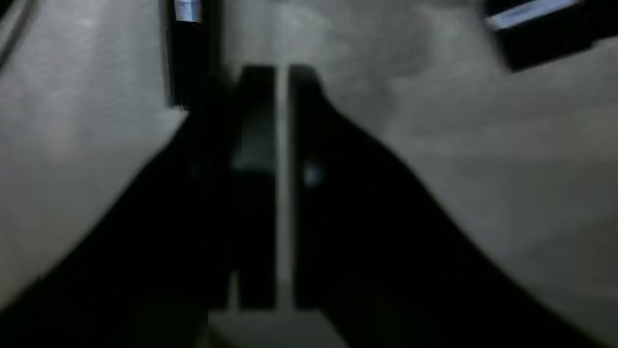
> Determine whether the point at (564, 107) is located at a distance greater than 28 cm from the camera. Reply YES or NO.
YES
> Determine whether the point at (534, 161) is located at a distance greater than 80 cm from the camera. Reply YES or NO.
NO
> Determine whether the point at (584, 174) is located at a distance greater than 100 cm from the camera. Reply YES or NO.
NO
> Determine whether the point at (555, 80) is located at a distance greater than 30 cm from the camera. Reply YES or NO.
YES
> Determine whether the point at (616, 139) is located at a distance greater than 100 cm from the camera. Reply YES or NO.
NO
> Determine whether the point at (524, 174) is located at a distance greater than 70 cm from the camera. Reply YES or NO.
NO
